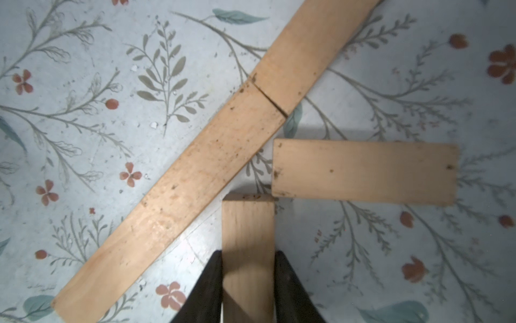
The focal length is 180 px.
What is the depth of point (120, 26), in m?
0.101
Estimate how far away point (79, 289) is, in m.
0.095
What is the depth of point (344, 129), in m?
0.092
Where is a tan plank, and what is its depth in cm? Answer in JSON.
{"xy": [247, 224], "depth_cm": 8.3}
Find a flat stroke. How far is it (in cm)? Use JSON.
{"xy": [362, 173], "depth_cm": 7.9}
